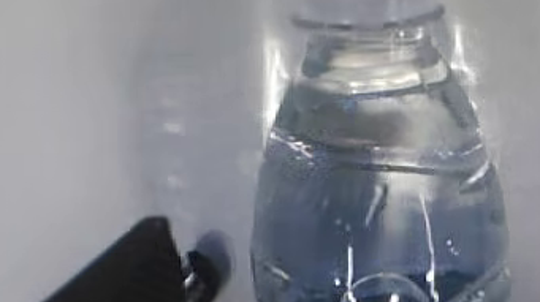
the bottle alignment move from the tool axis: 0.001 m right and 0.029 m down
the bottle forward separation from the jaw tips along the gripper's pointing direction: 0.027 m
